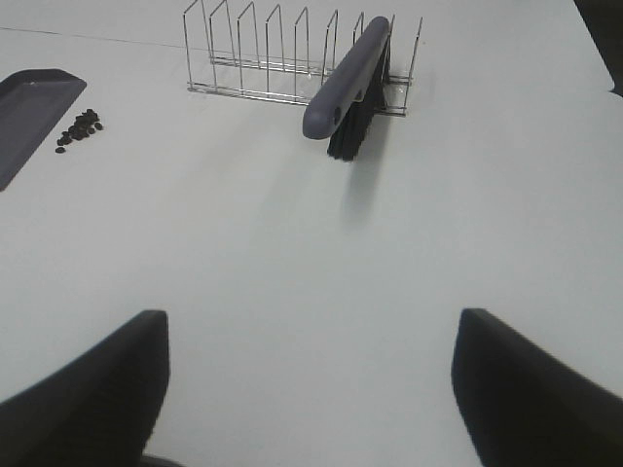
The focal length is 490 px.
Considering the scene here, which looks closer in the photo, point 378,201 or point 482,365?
point 482,365

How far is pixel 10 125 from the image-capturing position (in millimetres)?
602

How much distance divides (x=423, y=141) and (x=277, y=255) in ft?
0.842

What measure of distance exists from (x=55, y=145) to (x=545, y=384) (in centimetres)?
60.9

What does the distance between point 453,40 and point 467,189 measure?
1.215 feet

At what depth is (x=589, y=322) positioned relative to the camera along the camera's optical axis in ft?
1.399

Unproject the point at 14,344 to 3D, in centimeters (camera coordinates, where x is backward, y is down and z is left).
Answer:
(-39.6, 10.3, 23.9)

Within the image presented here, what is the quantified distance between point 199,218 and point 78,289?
0.129m

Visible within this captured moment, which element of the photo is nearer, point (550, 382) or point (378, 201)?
point (550, 382)

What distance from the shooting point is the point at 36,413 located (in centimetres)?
7.3

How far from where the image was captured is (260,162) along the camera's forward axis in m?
0.568

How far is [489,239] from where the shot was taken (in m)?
0.492

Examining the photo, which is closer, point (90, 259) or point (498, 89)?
point (90, 259)

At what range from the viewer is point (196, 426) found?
0.355 m

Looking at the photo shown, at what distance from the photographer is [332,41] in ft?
2.607

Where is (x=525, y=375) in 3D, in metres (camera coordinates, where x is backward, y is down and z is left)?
(-0.088, 0.028, -0.038)

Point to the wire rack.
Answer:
(291, 57)

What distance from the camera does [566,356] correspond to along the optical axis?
40.2 cm

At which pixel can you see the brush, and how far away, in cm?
(350, 83), 45.4 cm
